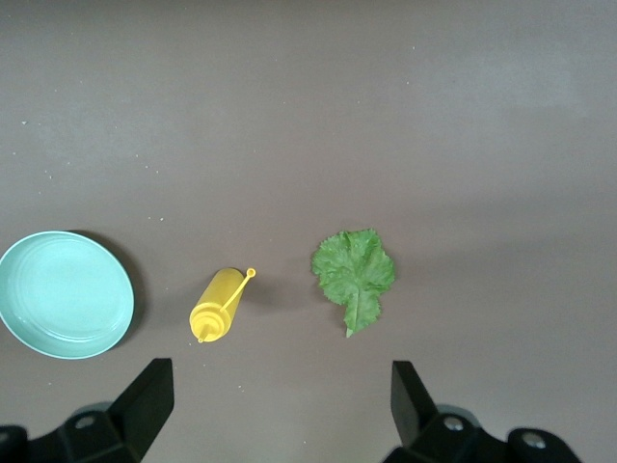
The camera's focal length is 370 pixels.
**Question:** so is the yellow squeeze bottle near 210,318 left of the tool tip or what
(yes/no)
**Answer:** Yes.

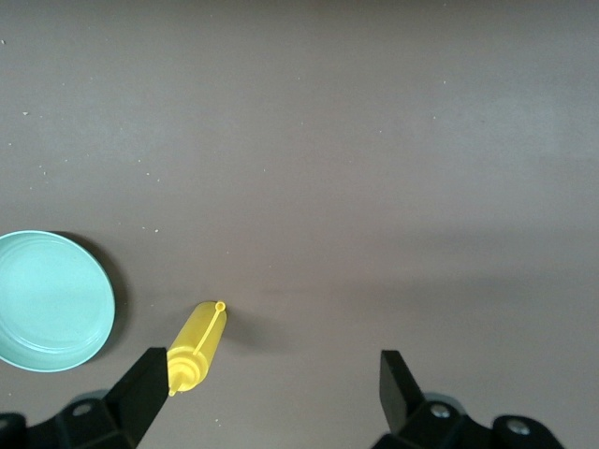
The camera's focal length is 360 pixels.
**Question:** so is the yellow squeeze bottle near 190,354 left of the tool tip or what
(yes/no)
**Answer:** Yes.

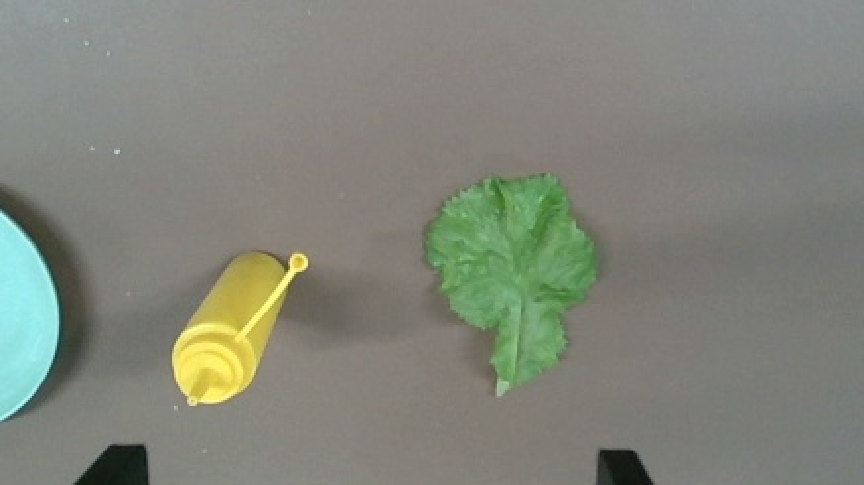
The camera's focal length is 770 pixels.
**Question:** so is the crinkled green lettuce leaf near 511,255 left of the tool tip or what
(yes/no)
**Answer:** No.

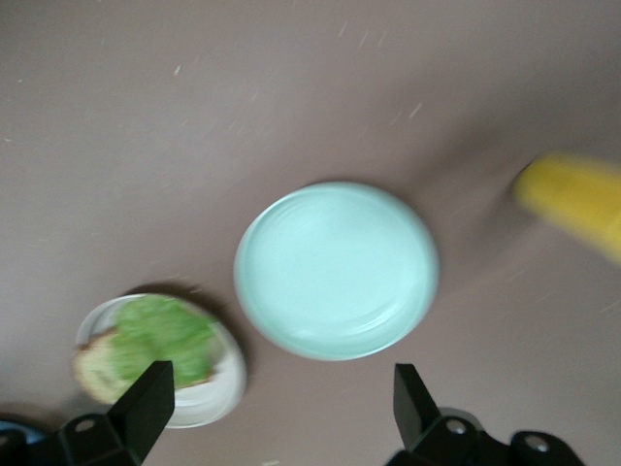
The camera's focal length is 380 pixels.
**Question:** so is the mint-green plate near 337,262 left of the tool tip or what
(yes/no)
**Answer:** No.

